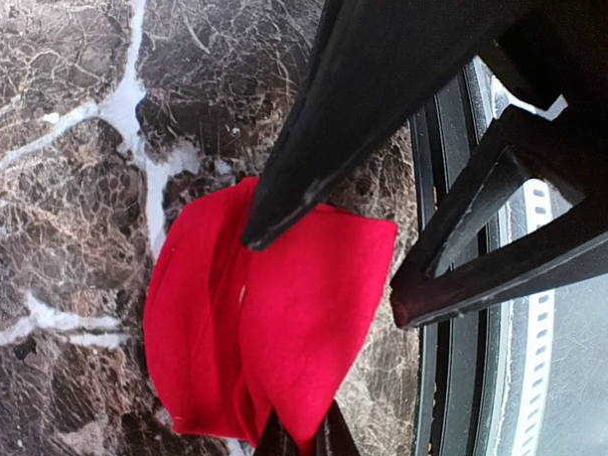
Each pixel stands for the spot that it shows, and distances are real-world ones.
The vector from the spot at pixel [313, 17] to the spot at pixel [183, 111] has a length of 7.1cm.
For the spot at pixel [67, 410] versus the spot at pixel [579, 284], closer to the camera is the spot at pixel [67, 410].
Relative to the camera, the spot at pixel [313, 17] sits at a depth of 12.4cm.
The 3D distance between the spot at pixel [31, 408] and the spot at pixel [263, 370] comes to 7.5cm.
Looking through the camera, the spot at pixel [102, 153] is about 8.7cm away.
